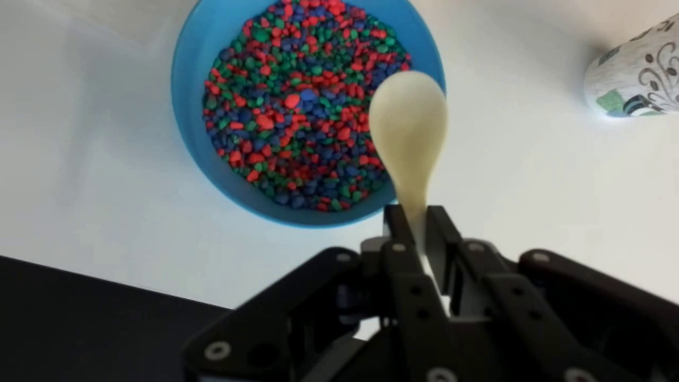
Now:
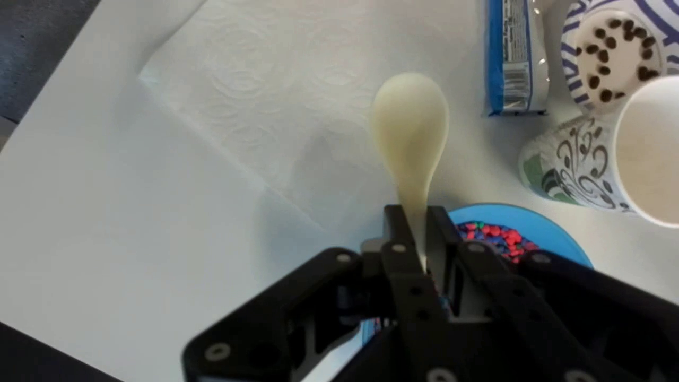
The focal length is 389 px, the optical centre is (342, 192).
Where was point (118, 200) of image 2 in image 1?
out of view
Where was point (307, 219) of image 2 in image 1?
[129, 45]
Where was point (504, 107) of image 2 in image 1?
out of view
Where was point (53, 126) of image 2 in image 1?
out of view
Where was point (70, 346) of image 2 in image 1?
out of view
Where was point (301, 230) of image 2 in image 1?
[126, 58]
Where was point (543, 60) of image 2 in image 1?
out of view
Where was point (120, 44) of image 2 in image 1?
out of view
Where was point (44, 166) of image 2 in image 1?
out of view
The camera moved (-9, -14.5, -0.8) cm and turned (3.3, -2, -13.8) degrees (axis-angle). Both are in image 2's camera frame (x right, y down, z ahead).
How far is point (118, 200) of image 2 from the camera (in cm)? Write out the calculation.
In image 1: out of view, so can't triangulate
Estimated depth ≈ 28.5 cm
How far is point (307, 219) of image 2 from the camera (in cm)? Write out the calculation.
In image 1: (129, 45)
Lens distortion: small
With the camera's turn undone = (129, 45) rotated by (-3.3, 2, 13.8) degrees = (187, 29)
Parallax in y = 29 - 219 = -190 px
Pixels from centre = 29 - 192 = -163 px
Depth = (focal length * move down - pixels from centre * move ahead) / parallax = (389 * (-14.5) - (-163) * (-0.8)) / (-190) = (-5640.5 - 130.4) / (-190) = -5770.9 / (-190) = 30.4 cm
